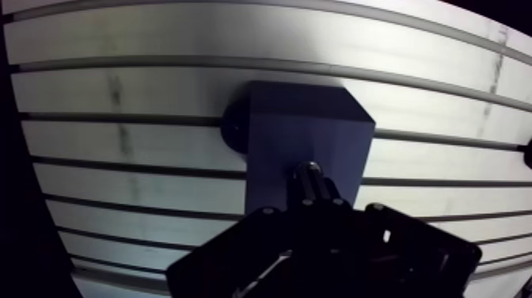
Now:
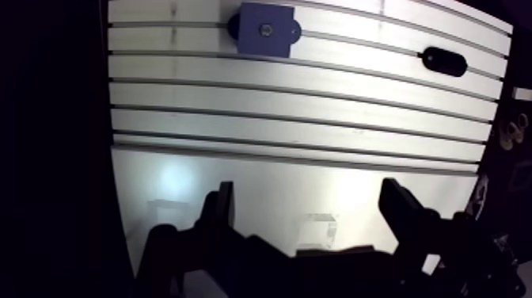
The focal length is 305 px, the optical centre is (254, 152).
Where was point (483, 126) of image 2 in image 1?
out of view
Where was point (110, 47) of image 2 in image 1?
[32, 152]
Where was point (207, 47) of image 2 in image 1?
[186, 160]
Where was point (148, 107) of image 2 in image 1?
[109, 235]
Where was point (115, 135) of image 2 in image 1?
[73, 260]
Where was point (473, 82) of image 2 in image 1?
out of view
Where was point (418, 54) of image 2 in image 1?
[518, 147]
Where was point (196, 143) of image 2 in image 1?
hidden
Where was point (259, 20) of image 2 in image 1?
[292, 152]
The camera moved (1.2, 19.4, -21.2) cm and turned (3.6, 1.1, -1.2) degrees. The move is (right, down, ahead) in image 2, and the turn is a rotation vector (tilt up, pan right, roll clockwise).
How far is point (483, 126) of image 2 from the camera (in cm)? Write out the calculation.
In image 1: out of view, so can't triangulate
Estimated depth: about 52.5 cm
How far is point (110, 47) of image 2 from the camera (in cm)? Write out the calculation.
In image 1: (32, 152)
Lens distortion: too large to triangulate
Estimated depth: about 46.9 cm
